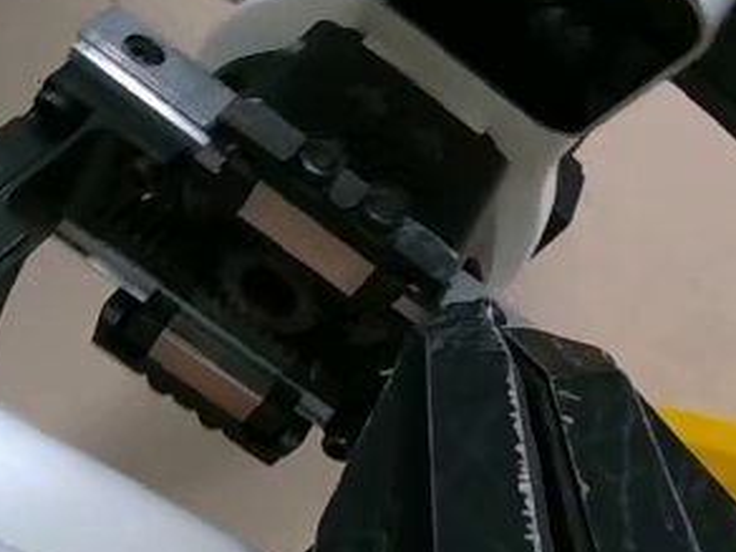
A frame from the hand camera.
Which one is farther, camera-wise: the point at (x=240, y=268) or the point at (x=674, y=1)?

The point at (x=240, y=268)

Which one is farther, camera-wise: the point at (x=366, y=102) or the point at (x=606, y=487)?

The point at (x=366, y=102)

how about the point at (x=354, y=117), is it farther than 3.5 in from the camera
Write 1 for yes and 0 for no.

1

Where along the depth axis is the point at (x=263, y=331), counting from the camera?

5.3 in

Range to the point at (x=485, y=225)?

5.8 in

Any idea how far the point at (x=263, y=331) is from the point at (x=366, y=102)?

1.3 in

